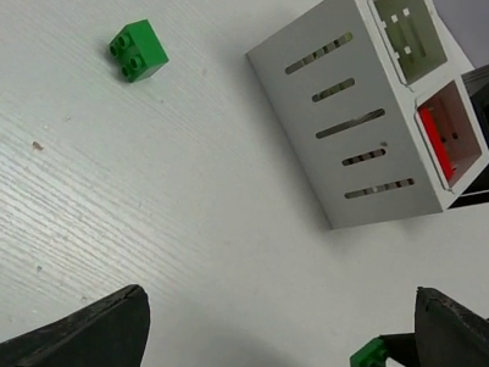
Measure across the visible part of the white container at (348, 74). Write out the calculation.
Physical size: about 16.0 cm
Edge pixels: (294, 147), (456, 68)
Apparent size = sqrt((456 - 294)^2 + (147 - 68)^2) = 180 px
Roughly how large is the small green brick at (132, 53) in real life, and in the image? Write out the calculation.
Physical size: about 3.5 cm
Edge pixels: (118, 61), (158, 39)
Apparent size = sqrt((158 - 118)^2 + (61 - 39)^2) = 46 px
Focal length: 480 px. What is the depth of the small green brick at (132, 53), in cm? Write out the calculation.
Distance from the camera = focal length * physical size / apparent size = 480 * 3.5 / 46 = 36.5 cm
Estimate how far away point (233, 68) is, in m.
0.424
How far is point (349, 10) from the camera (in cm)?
34.9
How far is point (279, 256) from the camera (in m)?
0.438
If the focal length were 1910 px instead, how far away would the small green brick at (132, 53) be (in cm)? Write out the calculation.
Distance from the camera = focal length * physical size / apparent size = 1910 * 3.5 / 46 = 145.3 cm
